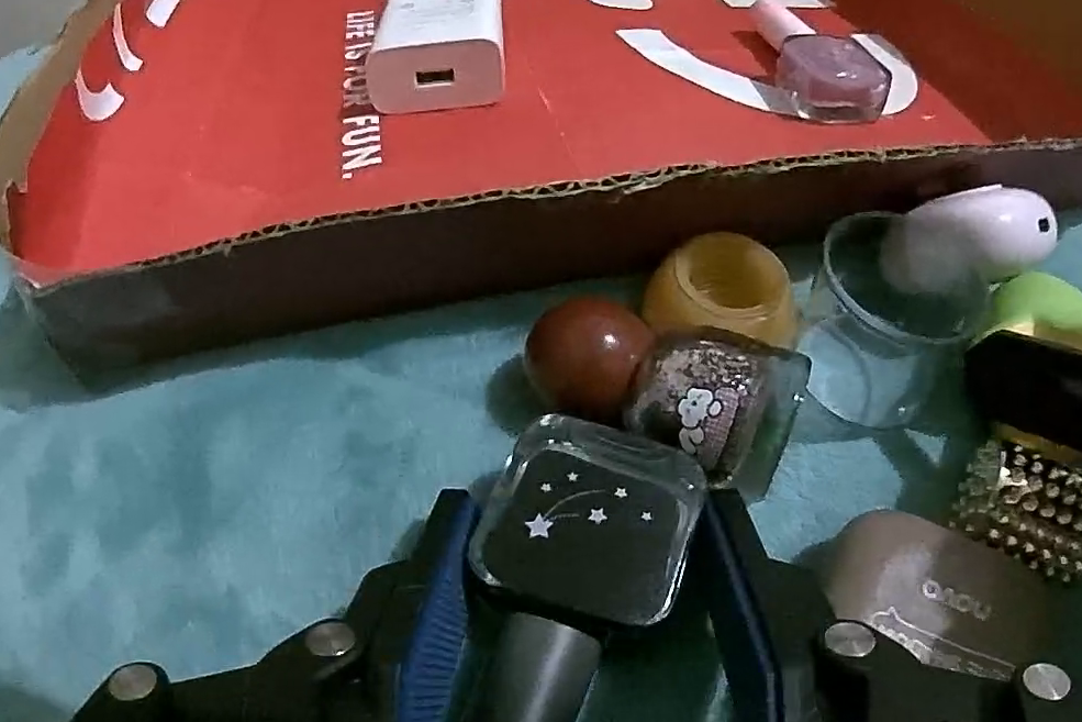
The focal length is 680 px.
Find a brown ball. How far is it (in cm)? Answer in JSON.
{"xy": [588, 346], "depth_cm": 12.8}
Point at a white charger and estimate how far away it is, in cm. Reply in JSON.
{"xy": [435, 54], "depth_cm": 20.0}
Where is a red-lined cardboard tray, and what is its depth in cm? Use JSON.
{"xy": [197, 173], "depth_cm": 17.2}
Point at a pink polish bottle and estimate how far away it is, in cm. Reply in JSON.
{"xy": [832, 78], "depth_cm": 21.2}
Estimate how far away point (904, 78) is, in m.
0.25
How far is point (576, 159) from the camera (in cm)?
19.5
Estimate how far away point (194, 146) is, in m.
0.18
